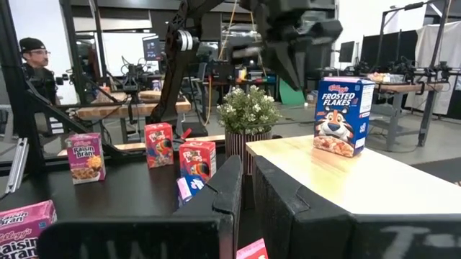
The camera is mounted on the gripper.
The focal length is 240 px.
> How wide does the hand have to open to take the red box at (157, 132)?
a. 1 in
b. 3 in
b
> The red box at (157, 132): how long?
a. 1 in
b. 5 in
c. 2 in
b
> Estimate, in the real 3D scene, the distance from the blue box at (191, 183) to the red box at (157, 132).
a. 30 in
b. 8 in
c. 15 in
c
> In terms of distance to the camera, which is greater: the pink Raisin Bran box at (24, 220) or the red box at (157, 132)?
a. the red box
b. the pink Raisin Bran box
a
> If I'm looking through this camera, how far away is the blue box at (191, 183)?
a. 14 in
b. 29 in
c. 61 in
a
